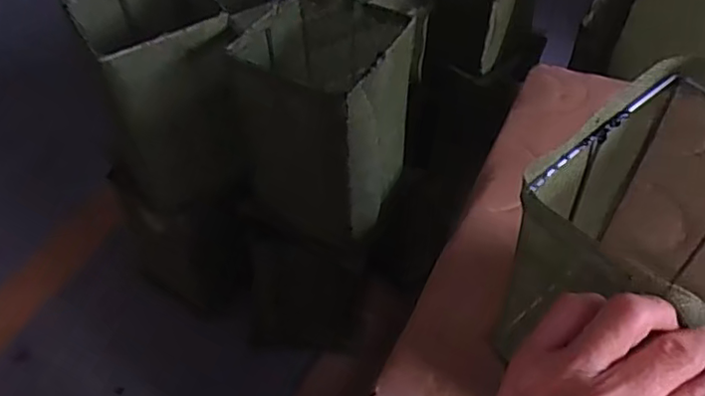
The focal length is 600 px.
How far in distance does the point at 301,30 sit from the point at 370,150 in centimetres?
17.0

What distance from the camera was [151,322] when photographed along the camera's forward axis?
35.30 inches

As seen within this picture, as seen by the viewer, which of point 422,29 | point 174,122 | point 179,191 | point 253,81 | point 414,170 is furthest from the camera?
point 414,170

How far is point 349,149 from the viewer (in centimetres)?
58.6

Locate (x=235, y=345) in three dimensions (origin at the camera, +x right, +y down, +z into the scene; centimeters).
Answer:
(-17.8, 22.4, 90.4)

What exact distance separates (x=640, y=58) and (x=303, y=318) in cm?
58.1

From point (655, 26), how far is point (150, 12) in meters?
0.632

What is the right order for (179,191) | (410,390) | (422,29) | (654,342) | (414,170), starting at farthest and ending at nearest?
(414,170), (422,29), (179,191), (410,390), (654,342)

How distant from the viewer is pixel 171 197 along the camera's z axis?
73.5 centimetres

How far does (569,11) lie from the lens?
101.1 cm

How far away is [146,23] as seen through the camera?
718 millimetres

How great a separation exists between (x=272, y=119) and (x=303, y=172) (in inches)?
2.85

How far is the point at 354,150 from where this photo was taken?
59.5cm

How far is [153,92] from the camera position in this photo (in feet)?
2.052

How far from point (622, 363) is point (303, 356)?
68.5 cm

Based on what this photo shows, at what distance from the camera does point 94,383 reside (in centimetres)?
88.2

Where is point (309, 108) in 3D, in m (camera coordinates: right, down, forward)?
(-0.043, -0.089, 0.591)

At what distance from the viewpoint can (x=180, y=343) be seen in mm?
900

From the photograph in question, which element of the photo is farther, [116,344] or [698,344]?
[116,344]

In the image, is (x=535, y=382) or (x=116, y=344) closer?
(x=535, y=382)

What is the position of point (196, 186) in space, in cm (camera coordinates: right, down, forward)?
(-19.8, -1.5, 75.0)

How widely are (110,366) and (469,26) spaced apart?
28.46 inches
